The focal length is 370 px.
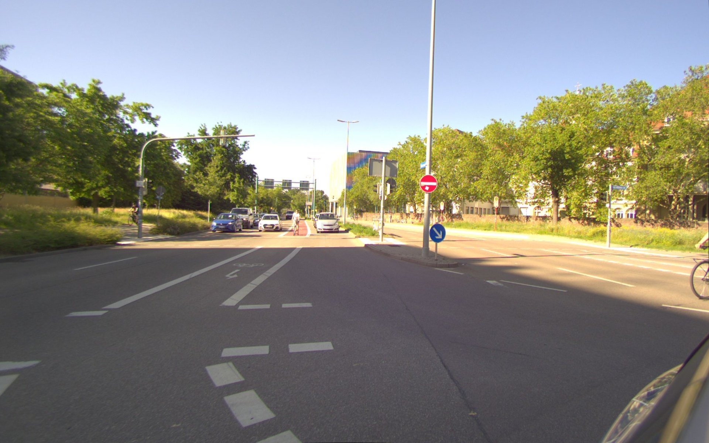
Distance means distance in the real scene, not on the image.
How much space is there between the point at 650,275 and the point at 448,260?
4.96m

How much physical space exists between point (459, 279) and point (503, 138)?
58538 millimetres

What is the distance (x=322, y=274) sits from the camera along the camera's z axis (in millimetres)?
9039

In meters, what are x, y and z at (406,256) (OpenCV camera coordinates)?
(1.88, 1.26, 12.26)

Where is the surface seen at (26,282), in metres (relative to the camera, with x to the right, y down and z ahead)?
(-6.72, 1.32, 7.63)

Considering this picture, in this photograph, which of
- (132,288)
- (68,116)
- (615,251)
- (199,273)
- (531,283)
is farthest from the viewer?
(68,116)

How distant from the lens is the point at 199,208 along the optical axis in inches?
2547

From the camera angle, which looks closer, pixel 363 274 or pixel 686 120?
pixel 363 274

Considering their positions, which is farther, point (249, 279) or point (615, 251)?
point (615, 251)

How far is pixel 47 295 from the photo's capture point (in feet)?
21.4

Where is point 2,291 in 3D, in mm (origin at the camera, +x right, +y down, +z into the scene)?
(-6499, 1326, 6860)

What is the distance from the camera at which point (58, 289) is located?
7.03 meters

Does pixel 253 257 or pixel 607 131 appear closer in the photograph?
pixel 253 257

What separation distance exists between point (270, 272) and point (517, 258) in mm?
8656

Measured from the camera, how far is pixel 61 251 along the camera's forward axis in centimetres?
1306

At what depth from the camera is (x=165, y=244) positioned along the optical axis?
659 inches

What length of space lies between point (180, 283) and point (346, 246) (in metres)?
9.46

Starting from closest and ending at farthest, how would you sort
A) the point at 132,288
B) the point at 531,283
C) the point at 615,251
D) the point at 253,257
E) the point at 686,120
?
the point at 132,288, the point at 531,283, the point at 253,257, the point at 615,251, the point at 686,120

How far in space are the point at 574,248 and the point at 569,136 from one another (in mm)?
19502

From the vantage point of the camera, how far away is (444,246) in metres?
17.4

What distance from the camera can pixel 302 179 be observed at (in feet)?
226

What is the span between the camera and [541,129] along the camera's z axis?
3455cm

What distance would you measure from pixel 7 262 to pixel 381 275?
10.8m
